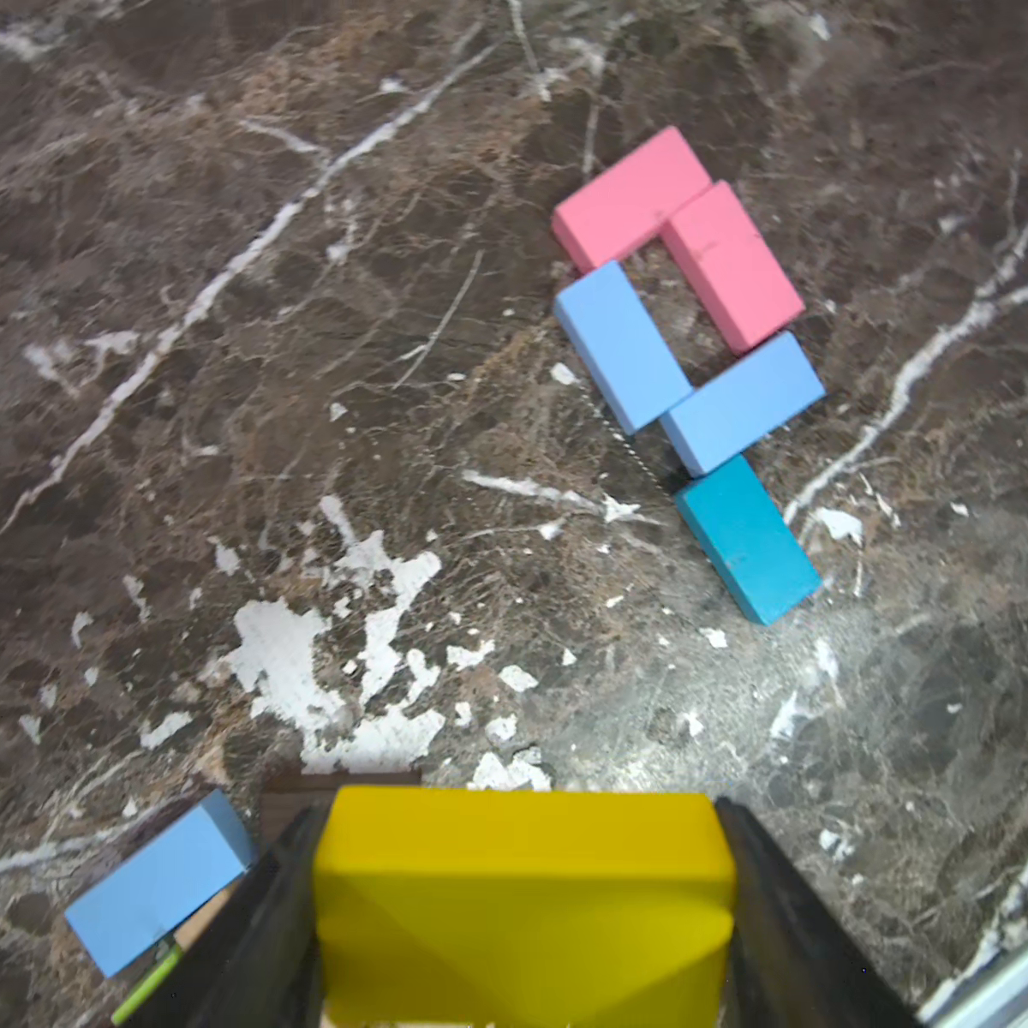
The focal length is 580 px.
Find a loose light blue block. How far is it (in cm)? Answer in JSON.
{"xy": [152, 883], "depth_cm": 21.2}
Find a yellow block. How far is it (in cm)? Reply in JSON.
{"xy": [519, 897], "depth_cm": 7.9}
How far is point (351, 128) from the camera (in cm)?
24.5
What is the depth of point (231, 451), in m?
0.236
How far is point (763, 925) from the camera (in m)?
0.077
